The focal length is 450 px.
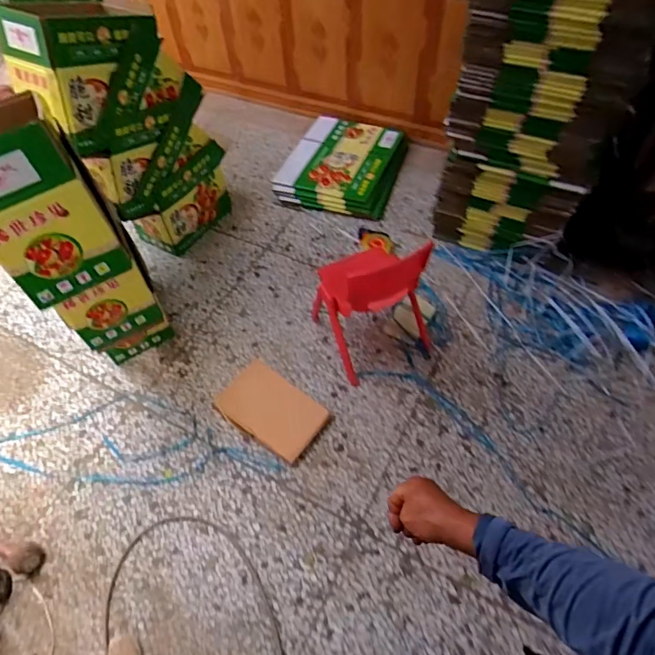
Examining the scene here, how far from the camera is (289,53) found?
2.371 metres

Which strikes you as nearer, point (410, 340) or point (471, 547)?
point (471, 547)

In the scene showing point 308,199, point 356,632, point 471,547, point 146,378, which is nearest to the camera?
point 471,547

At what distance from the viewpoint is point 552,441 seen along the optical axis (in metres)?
1.383

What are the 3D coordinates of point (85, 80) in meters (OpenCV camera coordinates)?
(-0.712, -0.725, 1.328)

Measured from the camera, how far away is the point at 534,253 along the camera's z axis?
180.2 cm

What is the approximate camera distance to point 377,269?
128.9cm

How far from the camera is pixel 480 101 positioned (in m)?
1.565

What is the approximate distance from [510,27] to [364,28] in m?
0.884

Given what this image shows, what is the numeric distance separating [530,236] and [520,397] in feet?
2.363

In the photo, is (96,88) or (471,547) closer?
(471,547)

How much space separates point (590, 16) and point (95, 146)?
4.986 ft

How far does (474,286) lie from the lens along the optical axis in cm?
179.6

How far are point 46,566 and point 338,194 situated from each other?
5.671 feet

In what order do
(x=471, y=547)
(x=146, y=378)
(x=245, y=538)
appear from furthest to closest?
(x=146, y=378) > (x=245, y=538) > (x=471, y=547)

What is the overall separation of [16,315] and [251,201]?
1.077 meters

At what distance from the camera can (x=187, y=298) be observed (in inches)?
70.02

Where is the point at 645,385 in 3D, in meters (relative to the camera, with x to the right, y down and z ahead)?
(1.039, 0.191, 1.478)

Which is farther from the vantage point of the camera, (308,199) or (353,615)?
(308,199)

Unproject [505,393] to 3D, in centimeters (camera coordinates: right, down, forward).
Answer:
(59.5, 22.0, 151.0)

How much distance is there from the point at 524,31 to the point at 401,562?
1.632 m

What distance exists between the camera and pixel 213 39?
7.990ft

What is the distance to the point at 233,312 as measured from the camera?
1.748 meters
